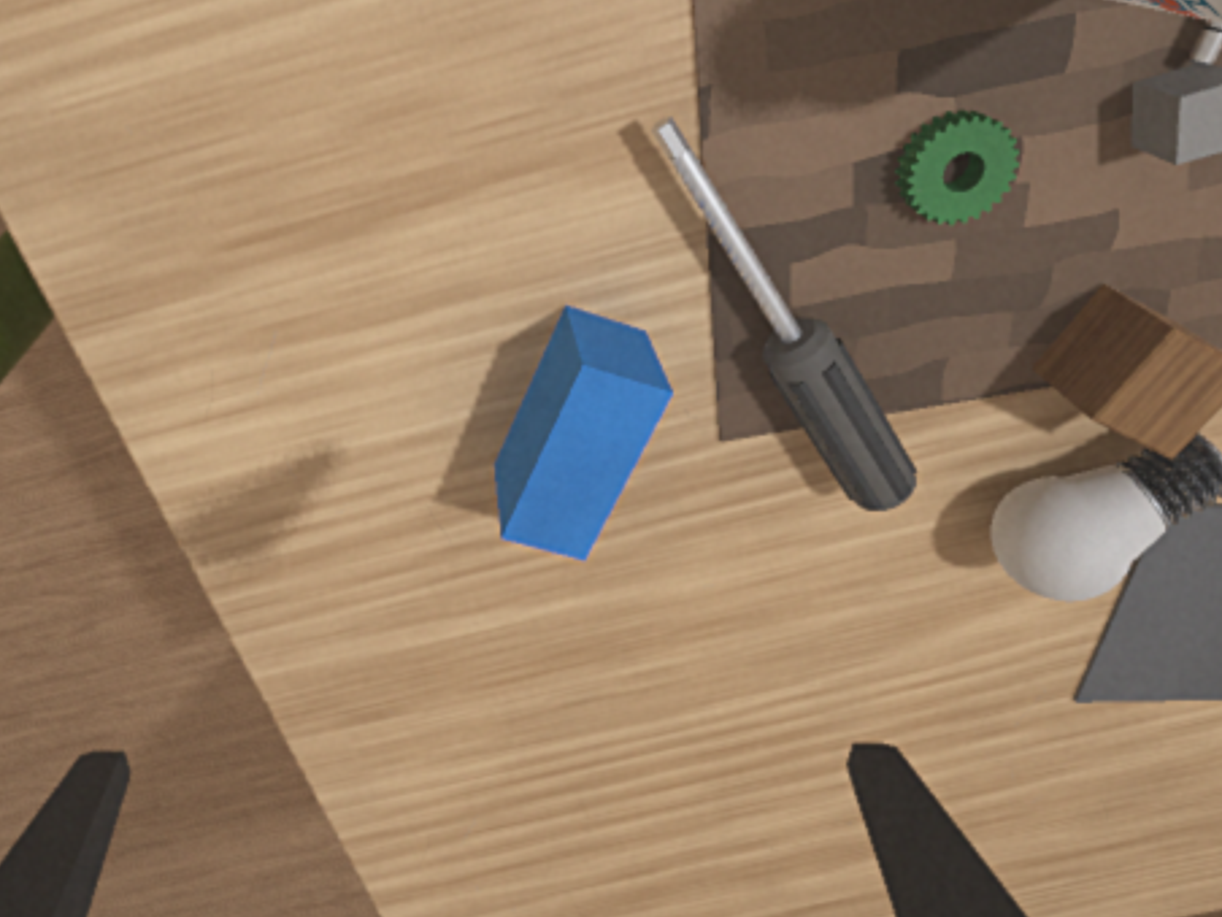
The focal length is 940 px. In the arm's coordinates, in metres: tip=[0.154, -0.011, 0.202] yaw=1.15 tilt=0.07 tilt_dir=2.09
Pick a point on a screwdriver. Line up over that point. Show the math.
Screwdriver: pixel (807, 361)
Going straight down, the gripper lands at: (459, 274)
Gap right in the image ≈ 0.103 m
Gap up in the image ≈ -0.021 m
Image right, in the arm's axes = (cos(yaw), sin(yaw)) = (cos(1.15), sin(1.15)) = (0.408, 0.913)
Image up, in the arm's axes = (-sin(yaw), cos(yaw)) = (-0.913, 0.408)
Move = gap right × image right + gap up × image up = 0.103 × (0.408, 0.913) + (-0.021) × (-0.913, 0.408) = (0.061, 0.085) m
Target = tip + move = (0.154, -0.011) + (0.061, 0.085) = (0.215, 0.074) m
Distance to move = √(0.061² + 0.085²) = 0.105 m
Lined up before moving (within 0.02 m)? 0.105 ≥ 0.02, so no
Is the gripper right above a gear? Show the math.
Gear: pixel (980, 171)
Going straight down, the gripper lands at: (459, 274)
Gap right in the image ≈ 0.153 m
Gap up in the image ≈ 0.031 m
Image right, in the arm's axes = (cos(yaw), sin(yaw)) = (cos(1.15), sin(1.15)) = (0.408, 0.913)
Image up, in the arm's axes = (-sin(yaw), cos(yaw)) = (-0.913, 0.408)
Move = gap right × image right + gap up × image up = 0.153 × (0.408, 0.913) + 0.031 × (-0.913, 0.408) = (0.034, 0.152) m
Target = tip + move = (0.154, -0.011) + (0.034, 0.152) = (0.188, 0.141) m
Distance to move = √(0.034² + 0.152²) = 0.156 m
Lined up (within 0.02 m)? 0.156 ≥ 0.02, so no
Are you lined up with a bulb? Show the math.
Bulb: pixel (1104, 518)
Going straight down, the gripper lands at: (459, 274)
Gap right in the image ≈ 0.207 m
Gap up in the image ≈ -0.079 m
Image right, in the arm's axes = (cos(yaw), sin(yaw)) = (cos(1.15), sin(1.15)) = (0.408, 0.913)
Image up, in the arm's axes = (-sin(yaw), cos(yaw)) = (-0.913, 0.408)
Move = gap right × image right + gap up × image up = 0.207 × (0.408, 0.913) + (-0.079) × (-0.913, 0.408) = (0.157, 0.157) m
Target = tip + move = (0.154, -0.011) + (0.157, 0.157) = (0.311, 0.146) m
Distance to move = √(0.157² + 0.157²) = 0.222 m
Lined up (within 0.02 m)? 0.222 ≥ 0.02, so no
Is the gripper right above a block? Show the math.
Block: pixel (579, 434)
Going straight down, the gripper lands at: (459, 274)
Gap right in the image ≈ 0.033 m
Gap up in the image ≈ -0.034 m
Image right, in the arm's axes = (cos(yaw), sin(yaw)) = (cos(1.15), sin(1.15)) = (0.408, 0.913)
Image up, in the arm's axes = (-sin(yaw), cos(yaw)) = (-0.913, 0.408)
Move = gap right × image right + gap up × image up = 0.033 × (0.408, 0.913) + (-0.034) × (-0.913, 0.408) = (0.045, 0.016) m
Target = tip + move = (0.154, -0.011) + (0.045, 0.016) = (0.199, 0.005) m
Distance to move = √(0.045² + 0.016²) = 0.048 m
Lined up (within 0.02 m)? 0.048 ≥ 0.02, so no
